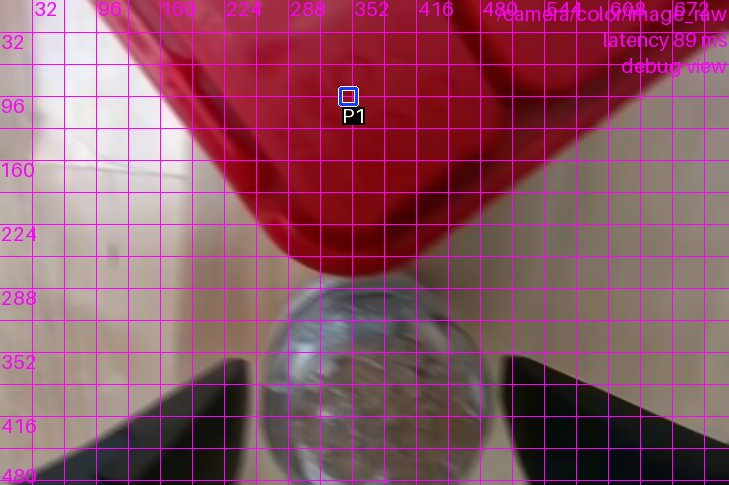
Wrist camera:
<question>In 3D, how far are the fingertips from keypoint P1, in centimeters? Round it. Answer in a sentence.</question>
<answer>The gap is 7 centimetres.</answer>
